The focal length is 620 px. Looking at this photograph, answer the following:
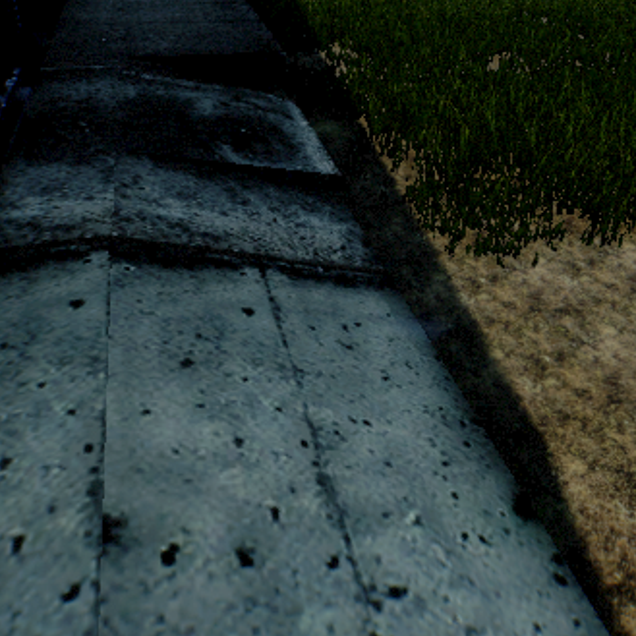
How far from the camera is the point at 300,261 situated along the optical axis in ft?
16.4

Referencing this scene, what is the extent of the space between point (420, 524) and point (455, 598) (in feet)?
1.22

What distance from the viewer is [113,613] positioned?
252cm

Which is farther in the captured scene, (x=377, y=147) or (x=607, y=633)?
(x=377, y=147)

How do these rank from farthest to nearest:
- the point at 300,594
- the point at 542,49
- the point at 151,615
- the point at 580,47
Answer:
the point at 580,47 > the point at 542,49 > the point at 300,594 > the point at 151,615

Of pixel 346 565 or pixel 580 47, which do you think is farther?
pixel 580 47

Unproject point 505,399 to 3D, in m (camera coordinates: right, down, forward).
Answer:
(1.26, 0.52, 4.19)

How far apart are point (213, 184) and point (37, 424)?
9.94 ft

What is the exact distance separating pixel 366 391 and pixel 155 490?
1.44 metres

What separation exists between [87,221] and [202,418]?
6.73 feet

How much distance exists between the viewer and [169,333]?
12.5 ft

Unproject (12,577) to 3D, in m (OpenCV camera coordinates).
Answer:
(-1.13, 0.93, 2.62)

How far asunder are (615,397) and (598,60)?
7959mm

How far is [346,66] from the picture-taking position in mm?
9816

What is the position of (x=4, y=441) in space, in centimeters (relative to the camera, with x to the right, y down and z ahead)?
(-142, 53, 310)

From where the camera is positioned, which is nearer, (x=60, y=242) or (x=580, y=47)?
(x=60, y=242)

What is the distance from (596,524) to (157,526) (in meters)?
2.30

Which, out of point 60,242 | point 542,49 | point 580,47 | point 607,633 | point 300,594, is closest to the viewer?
point 300,594

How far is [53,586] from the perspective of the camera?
258 cm

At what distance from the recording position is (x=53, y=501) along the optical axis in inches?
112

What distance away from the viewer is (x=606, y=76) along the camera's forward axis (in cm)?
884

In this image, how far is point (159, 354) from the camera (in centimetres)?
365

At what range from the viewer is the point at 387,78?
28.6ft
